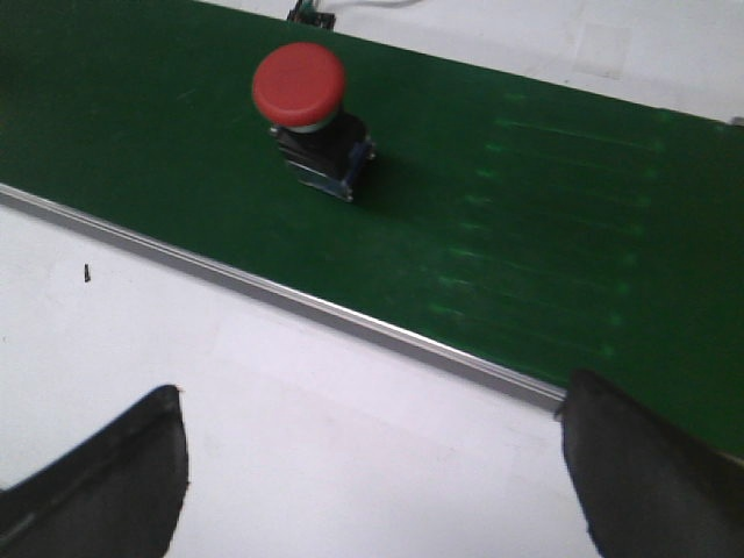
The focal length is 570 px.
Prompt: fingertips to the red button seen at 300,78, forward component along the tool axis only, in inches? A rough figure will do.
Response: 5 inches.

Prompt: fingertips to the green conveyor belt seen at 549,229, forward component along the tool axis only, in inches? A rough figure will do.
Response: 6 inches.

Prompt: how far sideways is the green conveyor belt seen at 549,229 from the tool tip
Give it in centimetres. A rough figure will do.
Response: 8 centimetres to the right.

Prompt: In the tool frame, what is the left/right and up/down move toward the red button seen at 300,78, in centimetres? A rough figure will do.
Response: 3 centimetres to the left and 6 centimetres up.

